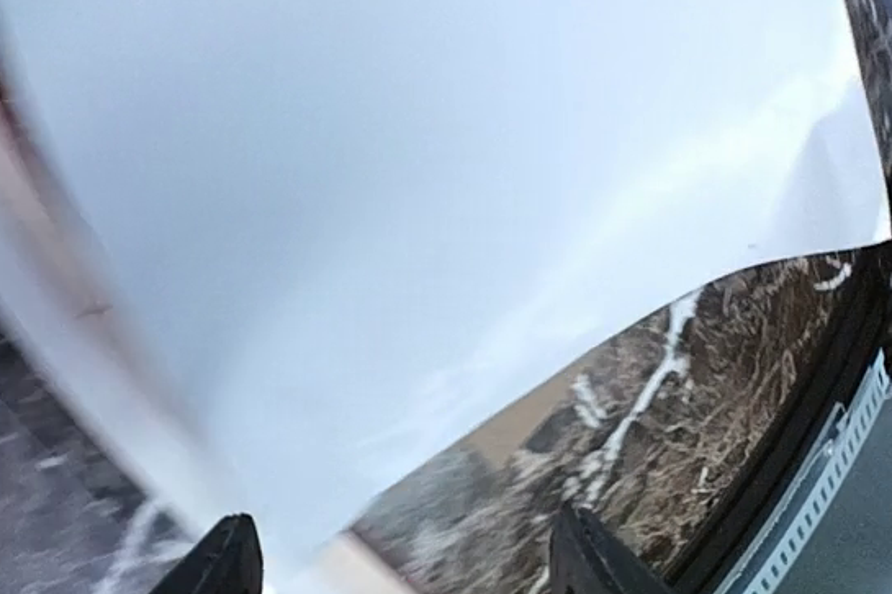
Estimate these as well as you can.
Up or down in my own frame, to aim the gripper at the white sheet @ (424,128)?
up
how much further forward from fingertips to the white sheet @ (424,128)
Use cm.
13.9
